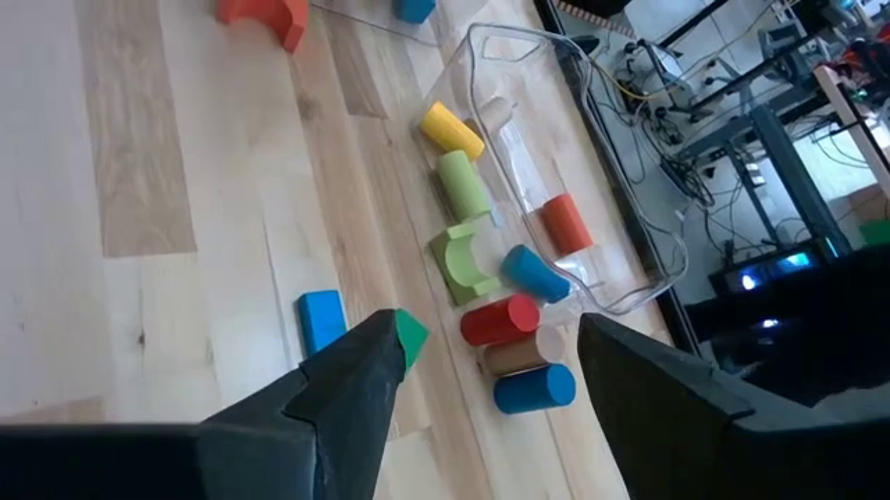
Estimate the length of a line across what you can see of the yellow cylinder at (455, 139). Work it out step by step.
Real size ≈ 6.2 cm
Endpoints: (425, 112), (476, 158)
Size in pixels = √((476 - 425)² + (158 - 112)²) = 69 px
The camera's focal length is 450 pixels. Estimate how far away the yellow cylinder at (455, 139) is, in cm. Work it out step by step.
Depth = focal length · real size / size in pixels = 450 · 6.2 / 69 = 40.4 cm
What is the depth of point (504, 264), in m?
0.416
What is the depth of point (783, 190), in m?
2.767
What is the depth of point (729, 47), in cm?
322.9
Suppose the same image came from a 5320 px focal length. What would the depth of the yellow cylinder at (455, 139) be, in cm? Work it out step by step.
Depth = focal length · real size / size in pixels = 5320 · 6.2 / 69 = 478.0 cm
